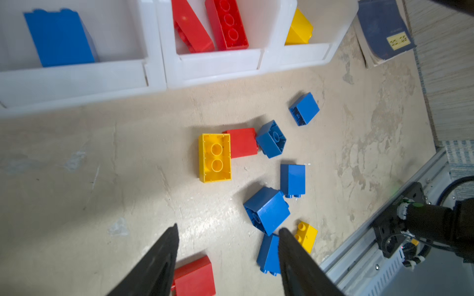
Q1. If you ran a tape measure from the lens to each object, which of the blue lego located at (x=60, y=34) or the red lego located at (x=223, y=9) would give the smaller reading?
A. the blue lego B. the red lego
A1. A

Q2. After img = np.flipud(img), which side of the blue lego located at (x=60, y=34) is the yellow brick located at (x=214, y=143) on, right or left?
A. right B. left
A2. A

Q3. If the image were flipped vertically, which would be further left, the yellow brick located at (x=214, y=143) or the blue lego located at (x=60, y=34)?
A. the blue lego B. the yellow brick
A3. A

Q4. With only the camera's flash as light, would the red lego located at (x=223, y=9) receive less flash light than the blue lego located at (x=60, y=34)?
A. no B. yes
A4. B

